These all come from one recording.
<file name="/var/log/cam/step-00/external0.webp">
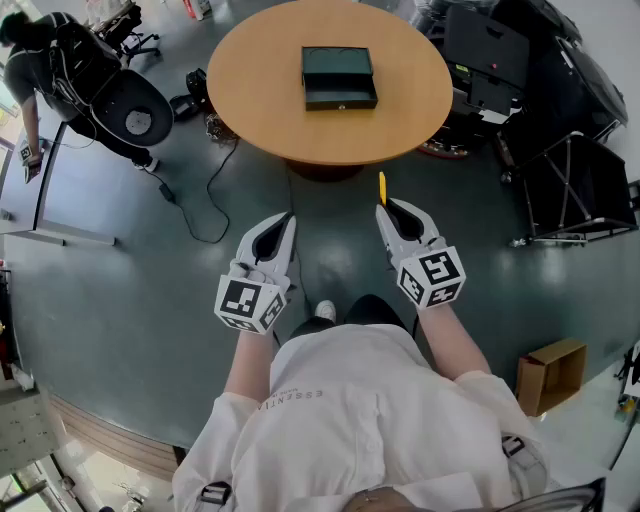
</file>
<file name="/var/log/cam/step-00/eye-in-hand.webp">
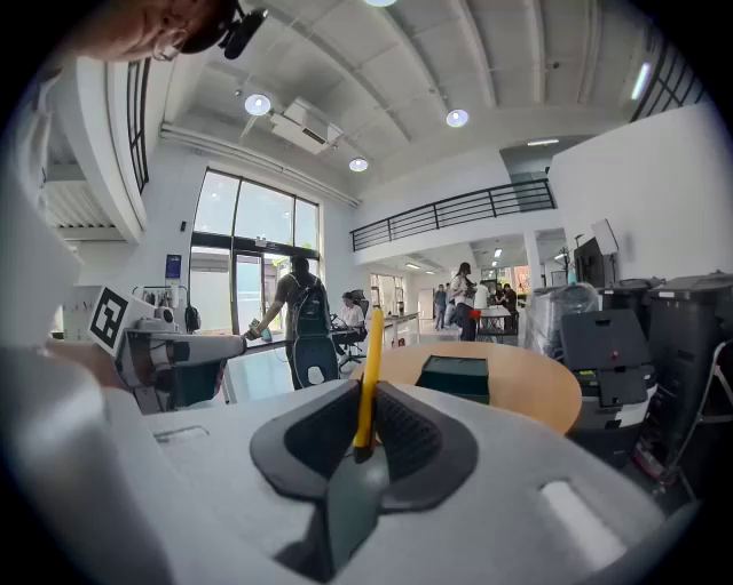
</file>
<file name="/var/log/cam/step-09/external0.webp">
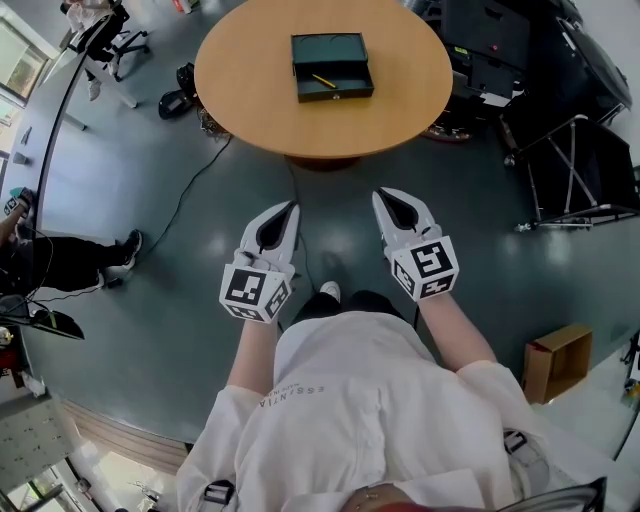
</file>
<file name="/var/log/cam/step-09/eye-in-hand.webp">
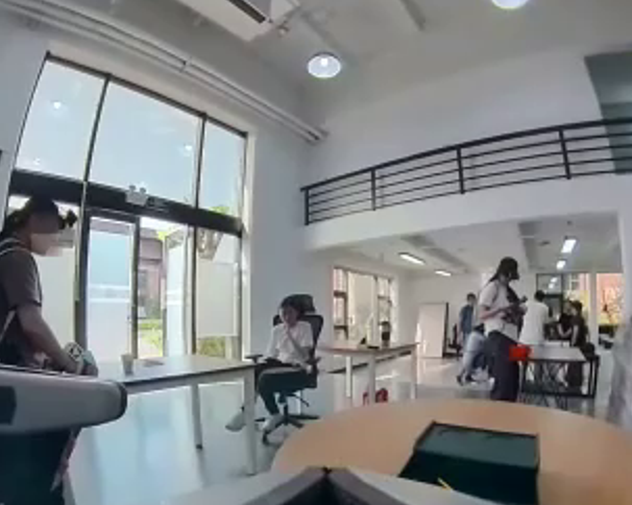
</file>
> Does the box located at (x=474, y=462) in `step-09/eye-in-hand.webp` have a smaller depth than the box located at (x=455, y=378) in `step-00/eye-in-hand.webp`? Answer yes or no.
yes
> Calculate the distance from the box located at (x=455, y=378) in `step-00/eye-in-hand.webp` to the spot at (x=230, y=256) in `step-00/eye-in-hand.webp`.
4.43 m
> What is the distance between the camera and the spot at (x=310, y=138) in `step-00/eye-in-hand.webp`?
3.53 m
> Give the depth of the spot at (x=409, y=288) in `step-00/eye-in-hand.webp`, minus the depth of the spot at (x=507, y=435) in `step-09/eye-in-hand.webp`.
7.45 m
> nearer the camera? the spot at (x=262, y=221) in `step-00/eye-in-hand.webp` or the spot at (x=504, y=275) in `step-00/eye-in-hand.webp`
the spot at (x=262, y=221) in `step-00/eye-in-hand.webp`
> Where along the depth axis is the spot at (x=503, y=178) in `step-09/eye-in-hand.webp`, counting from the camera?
4.11 m
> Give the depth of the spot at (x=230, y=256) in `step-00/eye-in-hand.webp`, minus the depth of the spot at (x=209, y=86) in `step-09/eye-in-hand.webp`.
-1.41 m
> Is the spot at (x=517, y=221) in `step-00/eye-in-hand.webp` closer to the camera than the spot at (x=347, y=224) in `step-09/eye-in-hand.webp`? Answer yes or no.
yes
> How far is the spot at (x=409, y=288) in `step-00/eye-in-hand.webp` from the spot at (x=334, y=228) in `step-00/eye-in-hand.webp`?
4.45 m
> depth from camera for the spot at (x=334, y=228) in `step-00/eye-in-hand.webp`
5.33 m
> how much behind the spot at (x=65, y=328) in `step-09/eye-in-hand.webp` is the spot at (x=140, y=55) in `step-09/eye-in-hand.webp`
0.66 m
